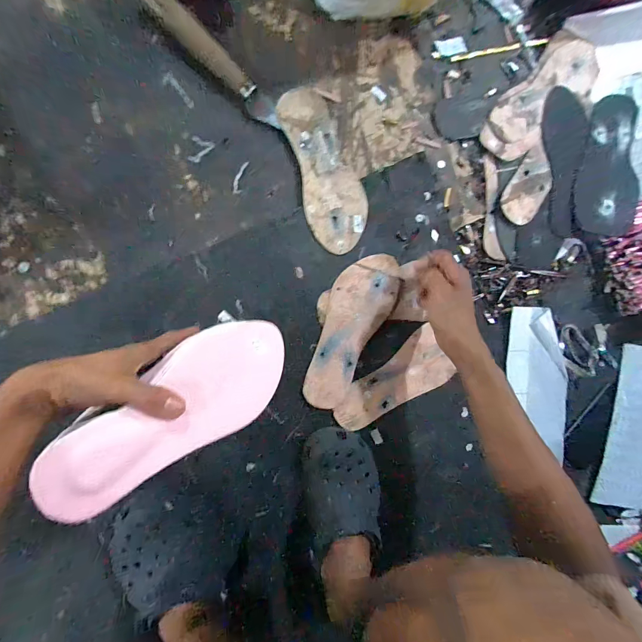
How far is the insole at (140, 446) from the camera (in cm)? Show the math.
Edge pixels: (29, 495), (283, 342)
Actual size ~ 28.7 cm
Apparent size = sqrt((283 - 29)**2 + (495 - 342)**2) = 297 px
Focal length ~ 330 px
Depth = focal length * actual size / apparent size = 330 * 28.7 / 297 = 31.9 cm
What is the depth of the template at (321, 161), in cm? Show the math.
Edge pixels: (300, 86), (347, 253)
Actual size ~ 24.7 cm
Apparent size = sqrt((347 - 300)**2 + (253 - 86)**2) = 173 px
Depth = focal length * actual size / apparent size = 330 * 24.7 / 173 = 47.1 cm
